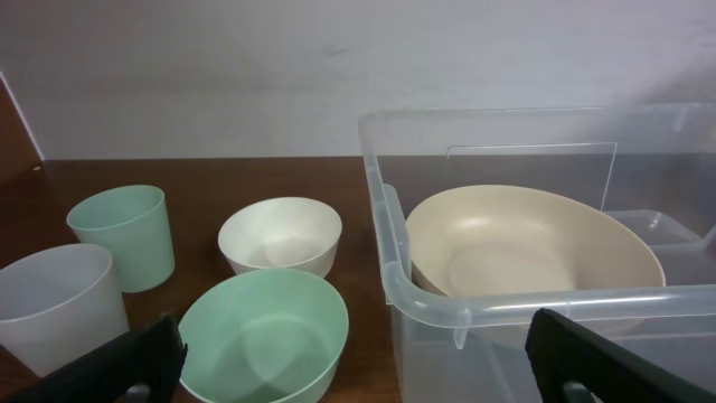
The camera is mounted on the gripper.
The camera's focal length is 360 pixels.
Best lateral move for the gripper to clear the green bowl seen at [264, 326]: right.
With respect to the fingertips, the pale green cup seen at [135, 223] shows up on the left side of the frame.
